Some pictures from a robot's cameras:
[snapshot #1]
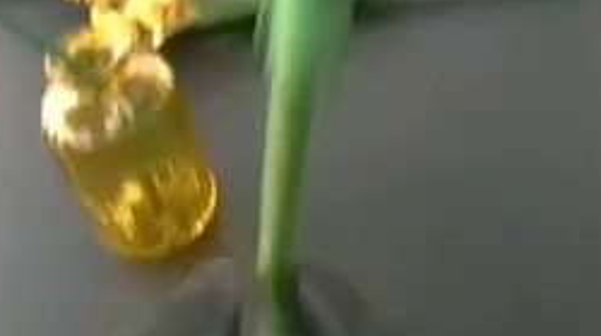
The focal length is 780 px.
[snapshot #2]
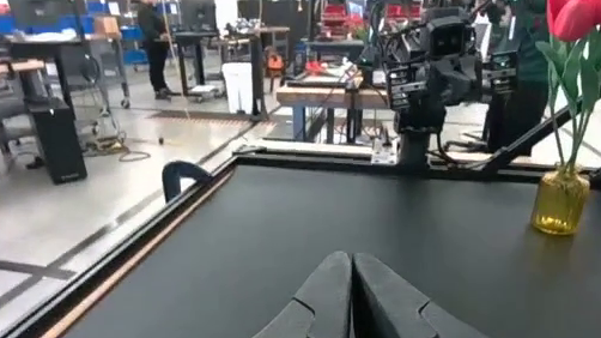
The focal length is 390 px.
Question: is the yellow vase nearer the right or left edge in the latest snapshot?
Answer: Right

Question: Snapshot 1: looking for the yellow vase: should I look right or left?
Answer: Left

